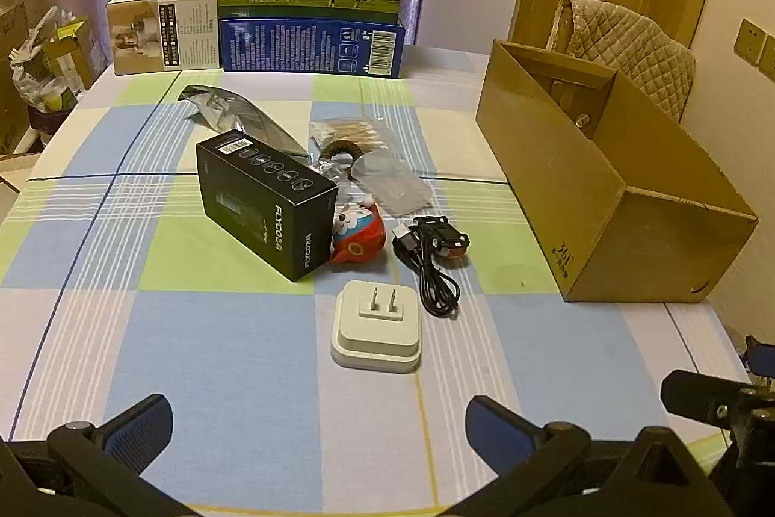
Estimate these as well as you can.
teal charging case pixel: not visible
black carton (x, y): [265, 210]
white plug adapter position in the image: [375, 327]
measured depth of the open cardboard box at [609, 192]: 29.5 cm
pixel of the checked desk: [223, 342]
